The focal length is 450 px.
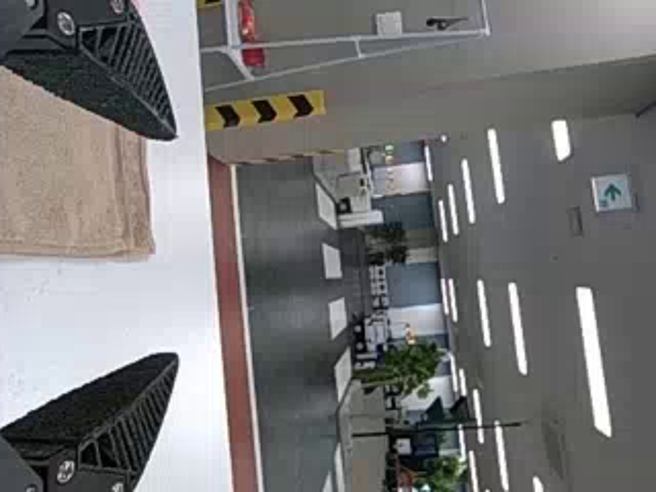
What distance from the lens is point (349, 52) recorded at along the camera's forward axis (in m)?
2.195

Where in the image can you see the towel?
(54, 173)

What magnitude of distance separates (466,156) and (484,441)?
578.4cm

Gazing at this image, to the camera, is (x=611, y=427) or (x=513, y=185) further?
(x=513, y=185)

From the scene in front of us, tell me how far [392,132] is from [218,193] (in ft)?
3.882

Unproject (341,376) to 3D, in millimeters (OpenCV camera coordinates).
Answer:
(219, 2055, 7029)

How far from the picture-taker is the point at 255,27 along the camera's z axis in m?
2.297

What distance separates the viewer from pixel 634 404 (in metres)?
3.152

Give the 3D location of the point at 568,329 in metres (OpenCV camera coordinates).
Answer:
(2.391, 0.825, 4.279)

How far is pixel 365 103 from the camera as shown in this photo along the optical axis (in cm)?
223.7

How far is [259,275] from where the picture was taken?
3.605 metres

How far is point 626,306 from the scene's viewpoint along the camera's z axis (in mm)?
3114

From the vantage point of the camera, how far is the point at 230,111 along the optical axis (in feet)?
7.481

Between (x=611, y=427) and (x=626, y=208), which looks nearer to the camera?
(x=626, y=208)

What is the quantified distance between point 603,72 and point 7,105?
248.0 cm

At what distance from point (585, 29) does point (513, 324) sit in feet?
16.926

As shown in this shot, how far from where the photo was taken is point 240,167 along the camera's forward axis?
3.474 m
